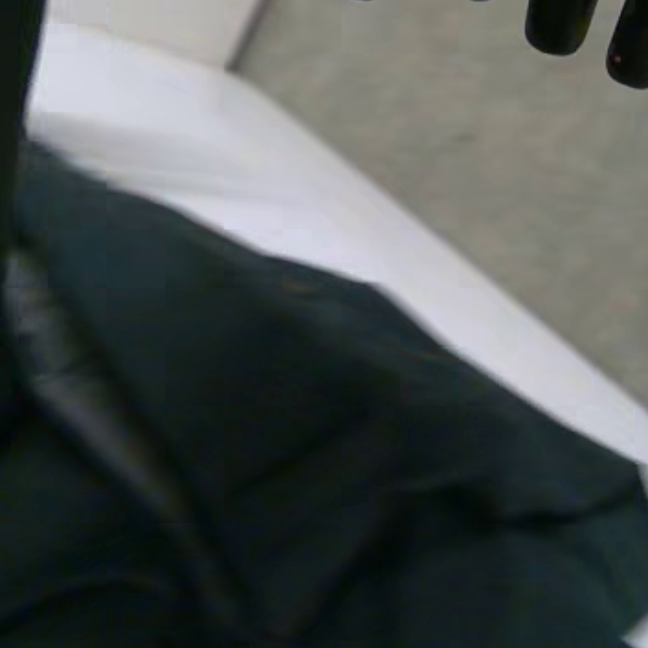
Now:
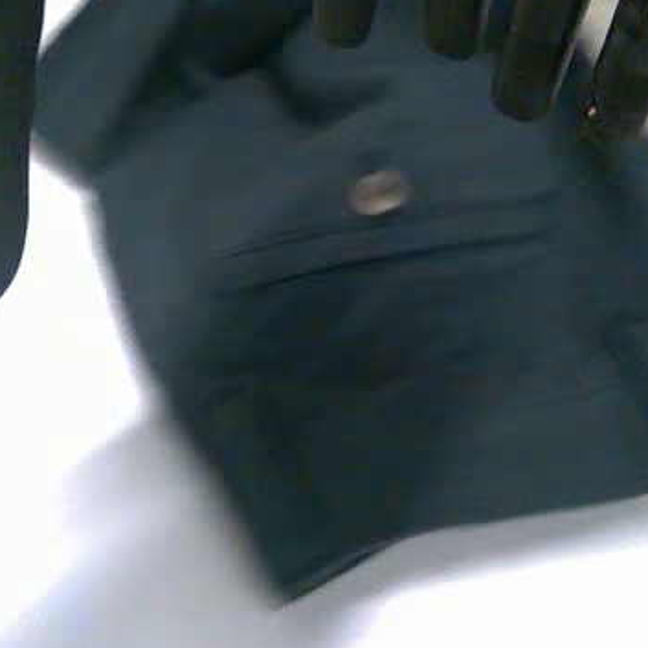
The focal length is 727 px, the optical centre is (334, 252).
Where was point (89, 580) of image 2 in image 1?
out of view
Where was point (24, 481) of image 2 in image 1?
out of view
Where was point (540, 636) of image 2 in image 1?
out of view
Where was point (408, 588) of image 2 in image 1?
out of view
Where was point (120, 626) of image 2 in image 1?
out of view
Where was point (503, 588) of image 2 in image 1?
out of view
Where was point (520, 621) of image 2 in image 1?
out of view
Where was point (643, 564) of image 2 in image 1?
out of view
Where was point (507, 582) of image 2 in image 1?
out of view
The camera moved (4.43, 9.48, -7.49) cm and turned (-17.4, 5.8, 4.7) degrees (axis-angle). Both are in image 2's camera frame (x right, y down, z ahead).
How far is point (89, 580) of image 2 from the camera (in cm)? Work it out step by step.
Same point in image 1: out of view, so can't triangulate
Estimated depth ≈ 31.1 cm
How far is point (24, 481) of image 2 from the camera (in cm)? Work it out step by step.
Same point in image 1: out of view, so can't triangulate
Estimated depth ≈ 32.7 cm
